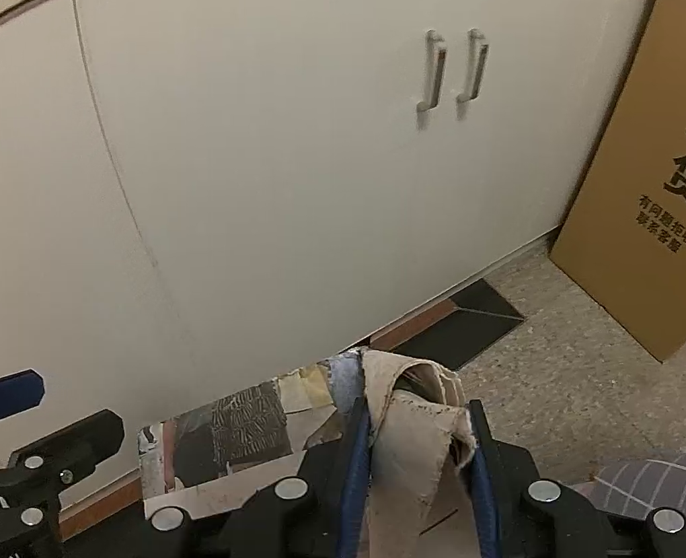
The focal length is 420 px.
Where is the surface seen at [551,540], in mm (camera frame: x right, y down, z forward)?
(33, 44, 53)

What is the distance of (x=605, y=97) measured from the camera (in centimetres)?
66.5

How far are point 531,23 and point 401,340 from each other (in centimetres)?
65.1

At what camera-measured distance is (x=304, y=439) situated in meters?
0.121

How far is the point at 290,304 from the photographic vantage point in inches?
23.28

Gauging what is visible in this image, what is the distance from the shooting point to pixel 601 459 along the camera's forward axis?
656mm

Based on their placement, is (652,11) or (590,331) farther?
(590,331)

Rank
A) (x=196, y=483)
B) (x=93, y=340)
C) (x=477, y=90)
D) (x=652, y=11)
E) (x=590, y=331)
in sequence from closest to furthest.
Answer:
(x=196, y=483) → (x=93, y=340) → (x=477, y=90) → (x=652, y=11) → (x=590, y=331)

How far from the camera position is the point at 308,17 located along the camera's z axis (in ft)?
1.049

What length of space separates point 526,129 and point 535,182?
6.73 inches

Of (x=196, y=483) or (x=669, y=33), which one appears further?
(x=669, y=33)

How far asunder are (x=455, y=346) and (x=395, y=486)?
0.798 m

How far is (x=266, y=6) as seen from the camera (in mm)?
293

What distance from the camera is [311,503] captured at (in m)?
0.071

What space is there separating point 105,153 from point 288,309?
0.355 meters

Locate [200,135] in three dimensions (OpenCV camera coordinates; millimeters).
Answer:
(-134, -130, 350)

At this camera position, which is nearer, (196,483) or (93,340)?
(196,483)

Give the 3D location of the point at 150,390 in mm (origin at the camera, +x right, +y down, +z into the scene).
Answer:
(-279, 149, 530)

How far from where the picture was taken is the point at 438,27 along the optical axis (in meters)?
0.393

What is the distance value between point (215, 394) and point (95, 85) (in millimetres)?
495

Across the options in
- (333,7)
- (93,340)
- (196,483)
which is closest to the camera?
(196,483)

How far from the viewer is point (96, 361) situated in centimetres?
43.8

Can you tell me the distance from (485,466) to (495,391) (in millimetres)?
778
